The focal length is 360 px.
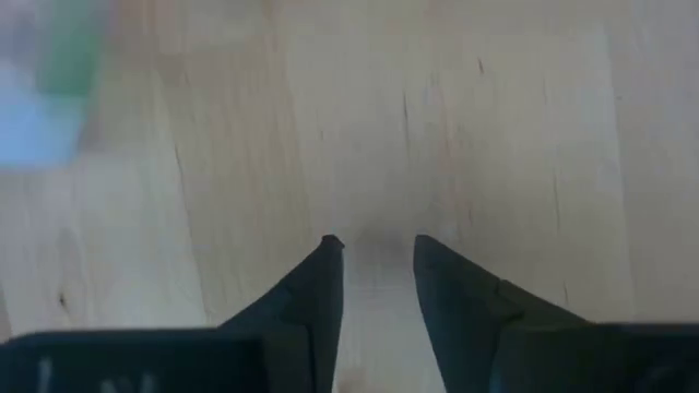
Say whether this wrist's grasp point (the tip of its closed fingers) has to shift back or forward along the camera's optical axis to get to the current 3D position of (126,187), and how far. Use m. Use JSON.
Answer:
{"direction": "forward", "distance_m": 0.024}

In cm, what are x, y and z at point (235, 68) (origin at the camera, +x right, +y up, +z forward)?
(-3.9, 4.3, 12.0)

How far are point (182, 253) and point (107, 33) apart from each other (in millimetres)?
86

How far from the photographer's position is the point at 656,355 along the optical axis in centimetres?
3.4

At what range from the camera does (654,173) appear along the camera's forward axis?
0.10 metres

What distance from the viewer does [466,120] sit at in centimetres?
10.6

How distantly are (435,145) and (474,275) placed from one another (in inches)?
1.80

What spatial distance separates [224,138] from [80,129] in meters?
0.06

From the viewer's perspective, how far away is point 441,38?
105 mm

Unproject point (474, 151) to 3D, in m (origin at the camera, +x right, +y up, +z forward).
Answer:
(0.038, 0.013, 0.106)

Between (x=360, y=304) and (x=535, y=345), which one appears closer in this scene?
(x=535, y=345)

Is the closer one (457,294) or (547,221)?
(457,294)

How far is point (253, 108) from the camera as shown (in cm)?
12.0

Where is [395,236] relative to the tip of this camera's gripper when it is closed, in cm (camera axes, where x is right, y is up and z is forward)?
(0.5, 0.5, 0.4)

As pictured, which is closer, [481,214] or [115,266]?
[481,214]

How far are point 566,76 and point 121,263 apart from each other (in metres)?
0.17

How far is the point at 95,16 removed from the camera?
0.13 metres

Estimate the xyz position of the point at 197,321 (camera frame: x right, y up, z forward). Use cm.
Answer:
(-5.7, -4.8, 13.2)

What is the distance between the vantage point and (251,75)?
119 mm

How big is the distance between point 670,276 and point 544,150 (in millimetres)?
49

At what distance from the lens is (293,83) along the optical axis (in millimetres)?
116

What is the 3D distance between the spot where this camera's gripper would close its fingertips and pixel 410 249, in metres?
0.01

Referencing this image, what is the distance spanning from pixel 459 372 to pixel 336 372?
57 mm

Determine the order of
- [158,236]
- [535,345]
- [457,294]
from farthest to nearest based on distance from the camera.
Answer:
[158,236], [457,294], [535,345]

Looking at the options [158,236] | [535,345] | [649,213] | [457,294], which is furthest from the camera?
[158,236]

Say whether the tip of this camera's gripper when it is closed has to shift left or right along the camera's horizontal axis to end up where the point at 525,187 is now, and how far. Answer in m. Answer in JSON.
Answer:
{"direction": "right", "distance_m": 0.042}

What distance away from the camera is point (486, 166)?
106 millimetres
